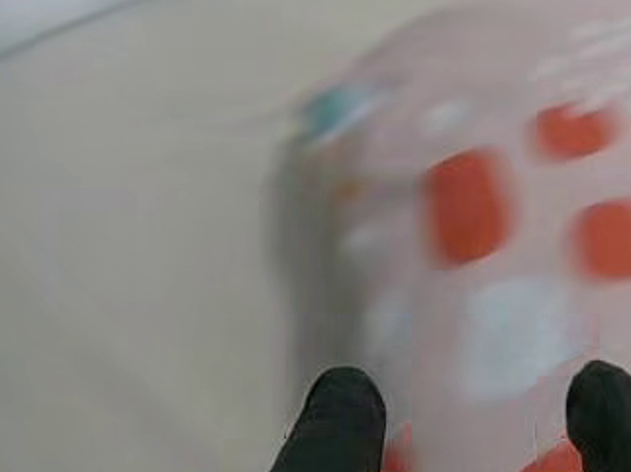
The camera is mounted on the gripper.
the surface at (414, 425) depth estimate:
30 centimeters.
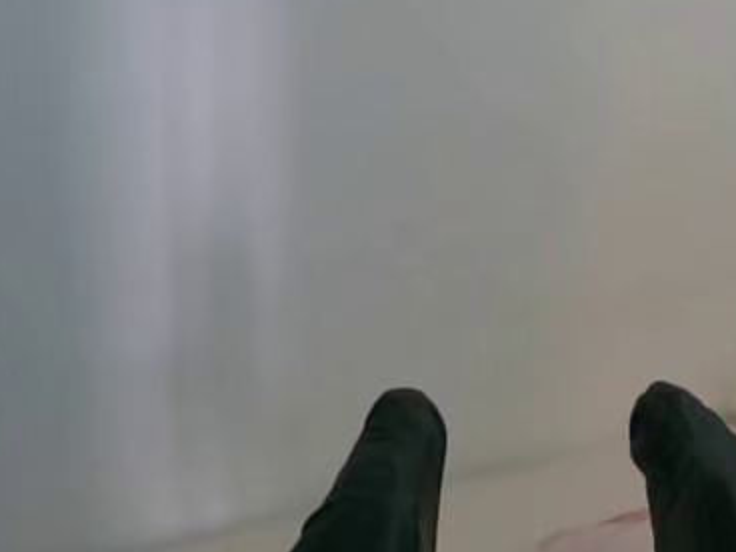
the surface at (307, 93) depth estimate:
90 centimeters.
